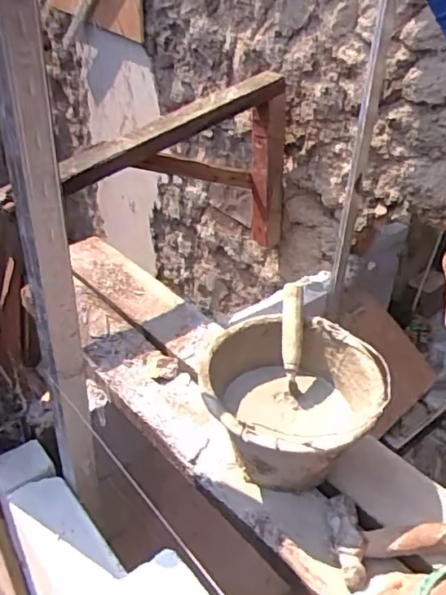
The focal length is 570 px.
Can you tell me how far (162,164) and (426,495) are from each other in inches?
32.68

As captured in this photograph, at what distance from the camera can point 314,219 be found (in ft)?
4.526

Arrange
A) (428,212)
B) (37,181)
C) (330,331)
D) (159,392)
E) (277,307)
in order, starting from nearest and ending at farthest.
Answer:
(37,181)
(330,331)
(159,392)
(428,212)
(277,307)

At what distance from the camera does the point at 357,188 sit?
3.999 feet

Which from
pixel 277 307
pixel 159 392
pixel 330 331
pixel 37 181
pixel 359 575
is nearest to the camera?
pixel 37 181

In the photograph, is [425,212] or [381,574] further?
[425,212]

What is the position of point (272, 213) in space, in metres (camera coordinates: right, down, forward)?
(0.125, -0.212, 1.432)

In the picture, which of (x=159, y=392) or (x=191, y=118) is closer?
(x=159, y=392)

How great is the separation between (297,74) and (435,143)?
1.228ft

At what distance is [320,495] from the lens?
862 mm

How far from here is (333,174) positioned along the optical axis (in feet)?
4.238

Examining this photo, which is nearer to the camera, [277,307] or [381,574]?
[381,574]

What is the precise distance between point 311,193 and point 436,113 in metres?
0.380

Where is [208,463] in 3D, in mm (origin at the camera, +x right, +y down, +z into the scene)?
(-23, 254, 881)

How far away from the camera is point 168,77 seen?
5.428 ft

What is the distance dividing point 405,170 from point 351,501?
665mm

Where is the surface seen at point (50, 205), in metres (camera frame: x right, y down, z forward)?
(-0.163, -0.087, 0.533)

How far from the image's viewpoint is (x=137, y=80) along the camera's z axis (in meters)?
1.759

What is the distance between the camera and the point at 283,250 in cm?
153.8

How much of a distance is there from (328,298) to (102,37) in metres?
1.107

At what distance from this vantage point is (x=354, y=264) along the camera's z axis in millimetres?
1381

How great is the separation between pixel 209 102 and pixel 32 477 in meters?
0.792

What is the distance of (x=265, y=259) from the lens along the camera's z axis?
1601 millimetres
